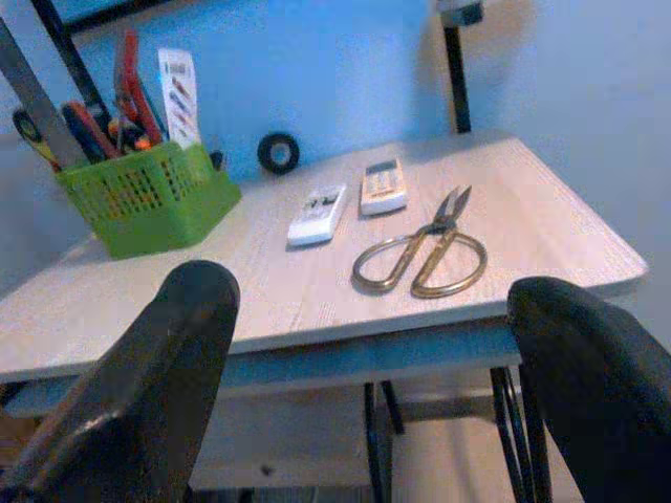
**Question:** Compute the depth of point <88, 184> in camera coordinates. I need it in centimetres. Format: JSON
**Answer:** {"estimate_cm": 48.7}

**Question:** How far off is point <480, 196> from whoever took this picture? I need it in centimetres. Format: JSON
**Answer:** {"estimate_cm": 41.7}

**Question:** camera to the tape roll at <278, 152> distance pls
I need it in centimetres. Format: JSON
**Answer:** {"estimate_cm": 68.5}

